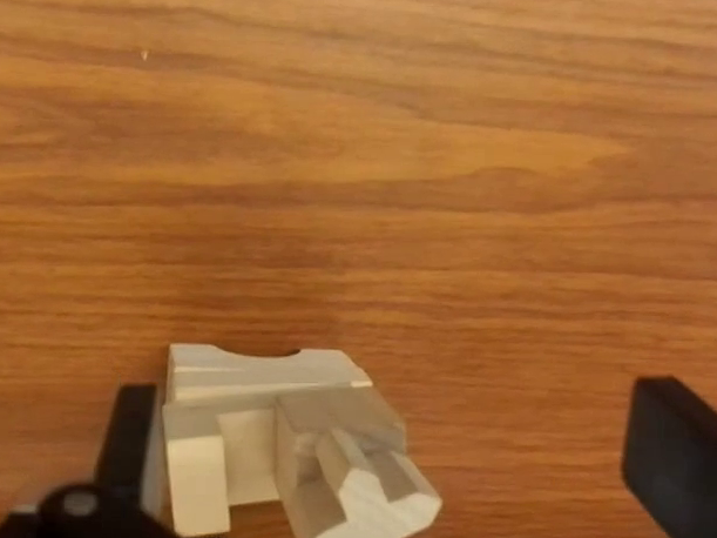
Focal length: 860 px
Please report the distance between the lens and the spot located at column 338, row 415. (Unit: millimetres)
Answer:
About 223 mm from the camera.
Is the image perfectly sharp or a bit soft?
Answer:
A bit soft
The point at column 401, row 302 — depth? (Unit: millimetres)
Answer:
I'd say 304 mm.
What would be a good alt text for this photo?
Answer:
Pale, angular blocks sit together on a brown wood-grain surface near a dark gripper.
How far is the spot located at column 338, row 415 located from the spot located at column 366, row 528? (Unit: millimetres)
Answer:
Around 37 mm.
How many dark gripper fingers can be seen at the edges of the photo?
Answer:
Two
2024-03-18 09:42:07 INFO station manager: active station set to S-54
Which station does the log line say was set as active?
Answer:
S-54
